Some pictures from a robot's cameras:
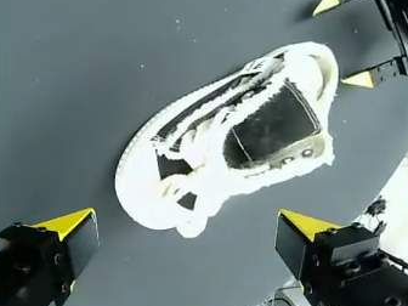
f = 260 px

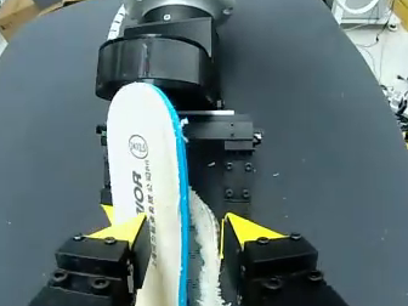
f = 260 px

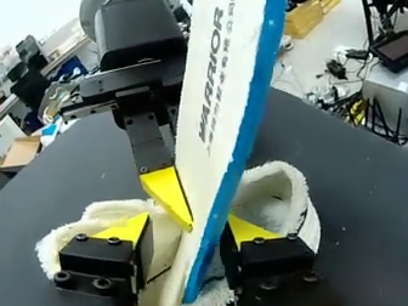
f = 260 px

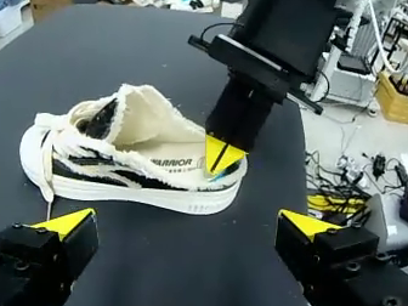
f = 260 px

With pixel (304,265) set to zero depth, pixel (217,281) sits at 149 millimeters.
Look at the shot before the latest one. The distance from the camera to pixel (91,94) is 152 millimeters.
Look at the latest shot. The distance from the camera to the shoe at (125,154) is 193 millimeters.
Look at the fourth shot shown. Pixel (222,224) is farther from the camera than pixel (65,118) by 44 millimeters.
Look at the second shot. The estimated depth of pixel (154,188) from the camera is 115 millimeters.
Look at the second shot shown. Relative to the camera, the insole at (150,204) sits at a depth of 116 millimeters.
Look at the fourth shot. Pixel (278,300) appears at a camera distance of 221 millimeters.
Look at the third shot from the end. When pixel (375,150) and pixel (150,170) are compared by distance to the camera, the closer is pixel (150,170).
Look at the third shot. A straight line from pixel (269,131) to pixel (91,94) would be 181 millimeters long.
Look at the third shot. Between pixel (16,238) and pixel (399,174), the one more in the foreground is pixel (399,174).
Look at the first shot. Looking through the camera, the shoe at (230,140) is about 192 millimeters away.
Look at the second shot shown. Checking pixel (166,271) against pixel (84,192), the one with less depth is pixel (166,271).
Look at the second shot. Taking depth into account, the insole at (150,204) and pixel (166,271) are 34 millimeters apart.
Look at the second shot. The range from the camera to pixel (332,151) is 229 millimeters.
